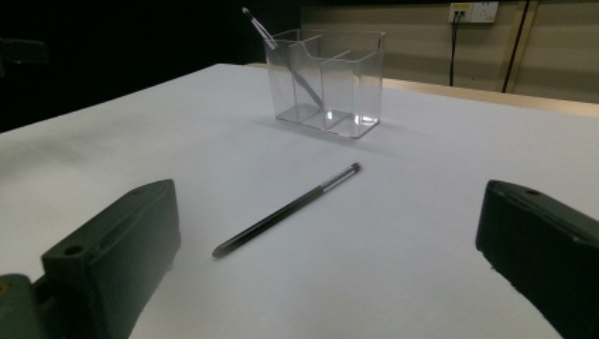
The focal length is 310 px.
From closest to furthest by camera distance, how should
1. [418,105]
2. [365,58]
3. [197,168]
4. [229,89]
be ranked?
[365,58]
[197,168]
[418,105]
[229,89]

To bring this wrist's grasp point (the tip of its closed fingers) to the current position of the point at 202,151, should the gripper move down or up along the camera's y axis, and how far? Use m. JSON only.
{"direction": "up", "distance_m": 0.026}

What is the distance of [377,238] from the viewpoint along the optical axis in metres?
0.21

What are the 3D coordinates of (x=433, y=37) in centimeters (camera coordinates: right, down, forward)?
(59.1, -58.1, 134.8)

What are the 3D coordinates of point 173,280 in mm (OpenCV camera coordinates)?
(-82, 73, 200)

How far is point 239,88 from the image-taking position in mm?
535

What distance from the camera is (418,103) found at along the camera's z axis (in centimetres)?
39.8

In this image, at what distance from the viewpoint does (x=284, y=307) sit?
0.578ft

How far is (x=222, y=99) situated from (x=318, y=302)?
1.282 ft

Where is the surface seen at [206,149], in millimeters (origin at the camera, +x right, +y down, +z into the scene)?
(-106, -23, 352)

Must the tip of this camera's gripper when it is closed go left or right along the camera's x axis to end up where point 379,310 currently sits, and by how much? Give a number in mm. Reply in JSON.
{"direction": "right", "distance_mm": 35}

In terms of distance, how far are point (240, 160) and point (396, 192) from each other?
0.16 meters

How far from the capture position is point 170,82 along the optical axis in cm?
61.2

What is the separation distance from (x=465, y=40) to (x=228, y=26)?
3.189 ft

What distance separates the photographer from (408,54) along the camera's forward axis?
4.750 ft

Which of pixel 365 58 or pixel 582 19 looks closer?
pixel 365 58

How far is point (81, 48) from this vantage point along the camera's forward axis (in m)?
0.79

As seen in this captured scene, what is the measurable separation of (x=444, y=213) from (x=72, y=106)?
933 mm

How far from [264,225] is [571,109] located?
1.384ft

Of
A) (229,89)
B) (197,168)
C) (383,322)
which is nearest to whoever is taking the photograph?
(383,322)

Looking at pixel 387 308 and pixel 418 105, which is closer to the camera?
pixel 387 308

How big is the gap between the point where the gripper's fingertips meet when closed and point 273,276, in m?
0.11

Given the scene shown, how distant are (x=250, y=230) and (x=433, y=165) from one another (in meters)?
0.17

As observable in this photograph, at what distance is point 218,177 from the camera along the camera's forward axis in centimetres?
30.0

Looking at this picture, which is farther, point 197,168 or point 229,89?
point 229,89

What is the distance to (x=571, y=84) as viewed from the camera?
1153 millimetres

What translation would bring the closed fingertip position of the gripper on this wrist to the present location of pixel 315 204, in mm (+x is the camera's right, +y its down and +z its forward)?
(5, 22, 139)
